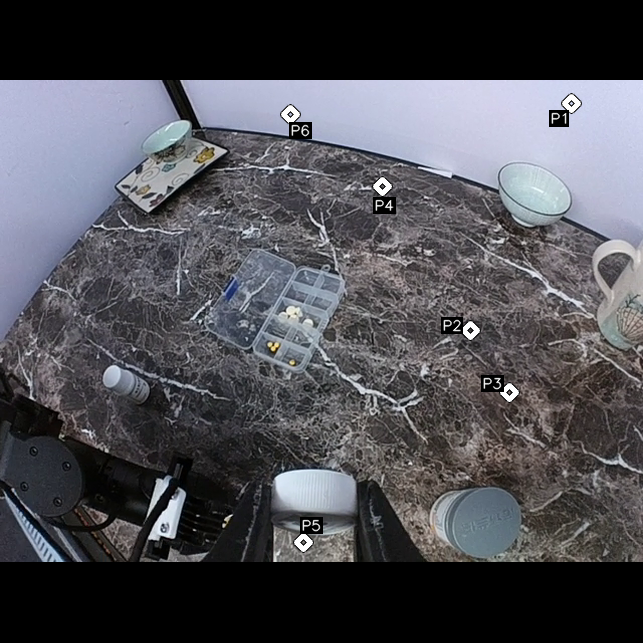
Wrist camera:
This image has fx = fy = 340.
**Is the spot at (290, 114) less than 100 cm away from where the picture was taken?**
Yes

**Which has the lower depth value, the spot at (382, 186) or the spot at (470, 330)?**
The spot at (470, 330)

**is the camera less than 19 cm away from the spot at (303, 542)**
No

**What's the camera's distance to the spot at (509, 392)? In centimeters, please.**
32.4 cm

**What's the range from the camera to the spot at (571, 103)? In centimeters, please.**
29.7 cm

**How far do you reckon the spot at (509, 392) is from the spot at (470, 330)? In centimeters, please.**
8.5 cm

